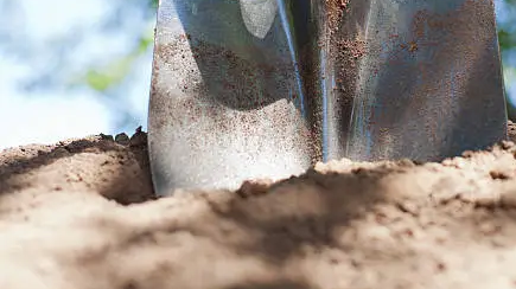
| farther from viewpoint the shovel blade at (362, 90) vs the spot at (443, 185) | shovel blade at (362, 90) |
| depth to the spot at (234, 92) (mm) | 662 |
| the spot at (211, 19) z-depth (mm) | 687 |
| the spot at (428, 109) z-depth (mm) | 657 |
